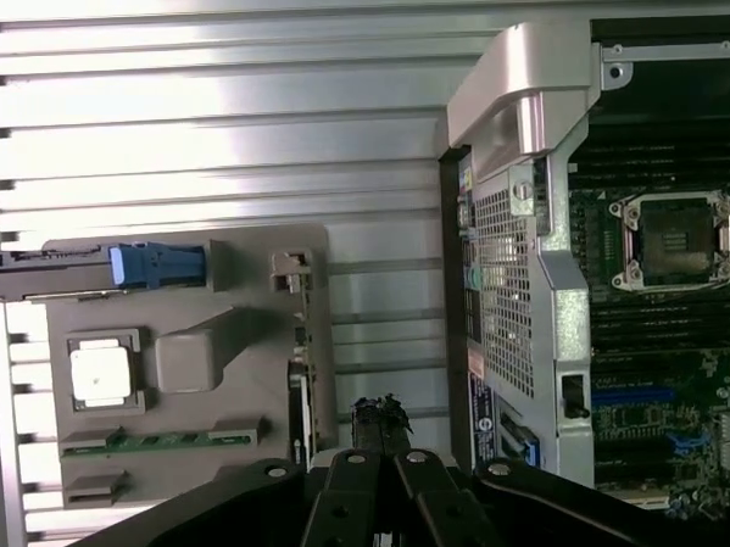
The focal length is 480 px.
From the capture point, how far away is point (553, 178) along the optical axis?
229mm

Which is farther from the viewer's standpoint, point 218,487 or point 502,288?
point 502,288

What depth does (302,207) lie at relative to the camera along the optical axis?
1.232 feet

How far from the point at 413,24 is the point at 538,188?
0.704 feet

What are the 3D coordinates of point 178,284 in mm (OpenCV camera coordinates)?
(-114, 7, 292)

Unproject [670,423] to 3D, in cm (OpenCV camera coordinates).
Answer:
(24.0, 11.8, 37.5)

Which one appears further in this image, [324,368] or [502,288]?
[324,368]

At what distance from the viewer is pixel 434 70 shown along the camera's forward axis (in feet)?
1.232

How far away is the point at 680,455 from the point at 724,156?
0.233 metres

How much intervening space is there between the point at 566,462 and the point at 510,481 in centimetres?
13.9

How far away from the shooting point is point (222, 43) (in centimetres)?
37.0

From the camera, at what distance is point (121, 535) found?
0.077m

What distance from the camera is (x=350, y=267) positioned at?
37.9 cm

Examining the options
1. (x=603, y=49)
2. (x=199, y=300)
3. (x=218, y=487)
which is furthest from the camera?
(x=199, y=300)

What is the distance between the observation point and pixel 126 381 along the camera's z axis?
35.0 cm

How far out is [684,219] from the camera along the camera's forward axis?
368mm

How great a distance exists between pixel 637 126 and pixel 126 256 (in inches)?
14.27

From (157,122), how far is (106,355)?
0.182 m

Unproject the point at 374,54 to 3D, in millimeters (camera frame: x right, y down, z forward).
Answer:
(8, -171, 374)

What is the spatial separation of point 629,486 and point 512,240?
0.250 meters

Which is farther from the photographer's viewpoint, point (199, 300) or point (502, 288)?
point (199, 300)

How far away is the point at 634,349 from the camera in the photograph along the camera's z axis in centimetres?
36.8

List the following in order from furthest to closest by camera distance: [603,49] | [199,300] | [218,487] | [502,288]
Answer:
[199,300], [502,288], [603,49], [218,487]
